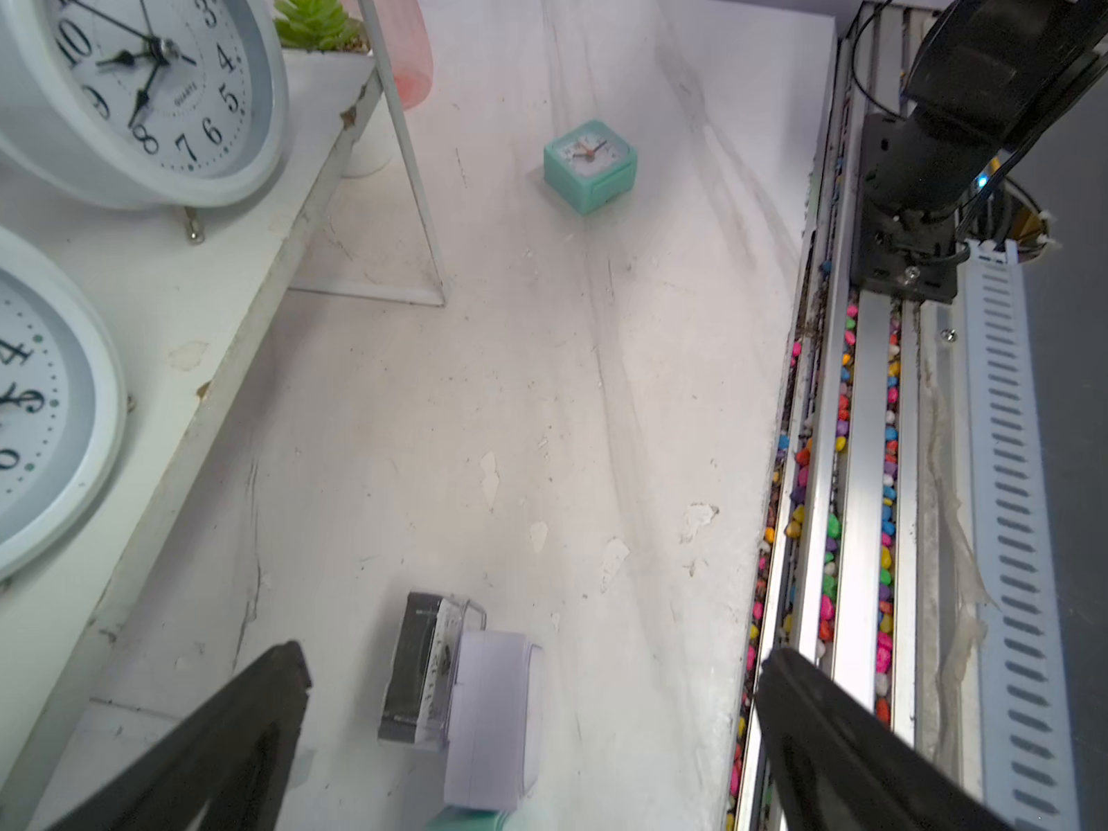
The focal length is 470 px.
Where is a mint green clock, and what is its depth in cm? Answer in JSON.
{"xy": [588, 160], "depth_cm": 39.8}
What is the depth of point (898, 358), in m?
0.337
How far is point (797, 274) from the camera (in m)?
0.372
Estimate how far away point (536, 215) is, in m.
0.408
